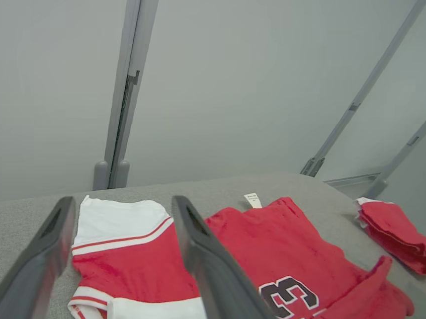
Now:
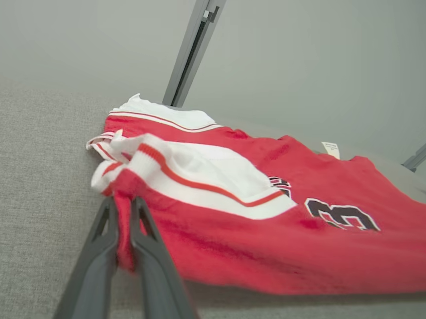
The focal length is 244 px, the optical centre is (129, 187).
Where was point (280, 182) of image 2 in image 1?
hidden
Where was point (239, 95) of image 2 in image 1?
[172, 138]
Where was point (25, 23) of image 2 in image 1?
out of view
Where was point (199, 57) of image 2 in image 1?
[129, 115]
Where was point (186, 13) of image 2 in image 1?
[109, 81]
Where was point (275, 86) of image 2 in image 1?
[201, 124]
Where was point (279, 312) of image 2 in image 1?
out of view
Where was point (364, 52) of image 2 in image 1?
[267, 82]
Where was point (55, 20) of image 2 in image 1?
out of view
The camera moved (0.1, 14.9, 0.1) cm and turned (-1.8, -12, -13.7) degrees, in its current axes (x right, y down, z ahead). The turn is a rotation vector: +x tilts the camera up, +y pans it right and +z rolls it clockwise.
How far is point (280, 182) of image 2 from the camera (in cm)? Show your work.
Match in image 1: hidden, so can't triangulate
Depth by eye ≈ 26.1 cm
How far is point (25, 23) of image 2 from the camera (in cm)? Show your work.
Match in image 1: out of view, so can't triangulate
Depth by eye ≈ 56.1 cm
